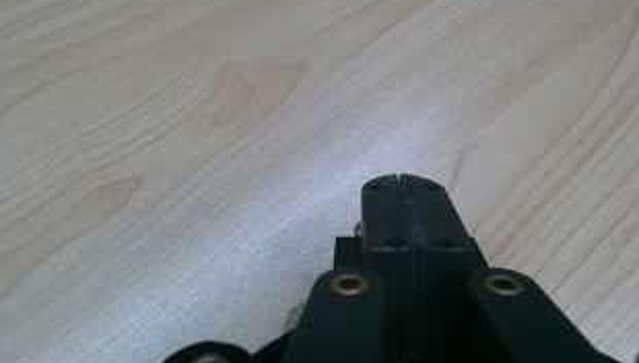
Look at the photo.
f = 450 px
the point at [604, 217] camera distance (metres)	0.14
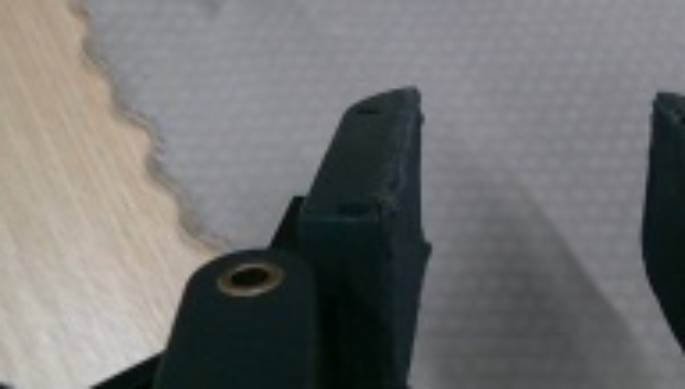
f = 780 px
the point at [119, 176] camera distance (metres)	0.14
